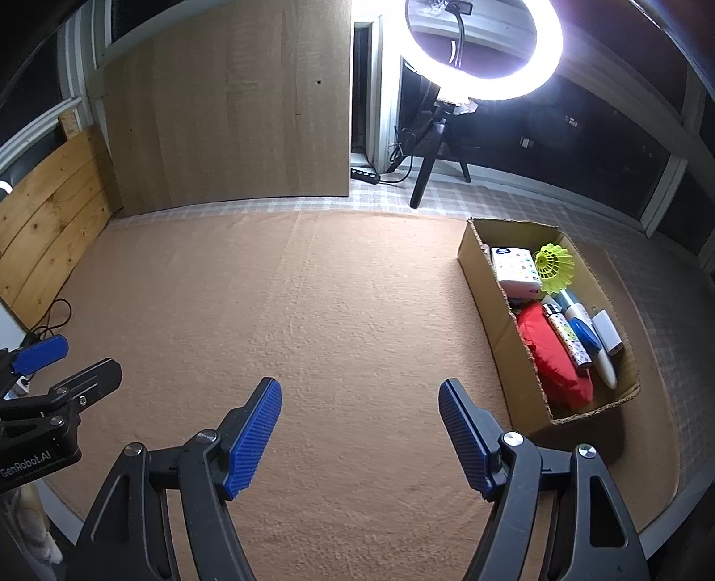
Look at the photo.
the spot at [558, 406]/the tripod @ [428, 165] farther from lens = The tripod @ [428, 165]
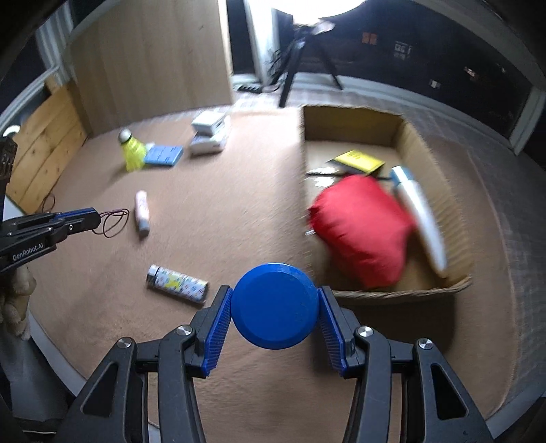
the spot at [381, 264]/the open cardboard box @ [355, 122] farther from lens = The open cardboard box @ [355, 122]
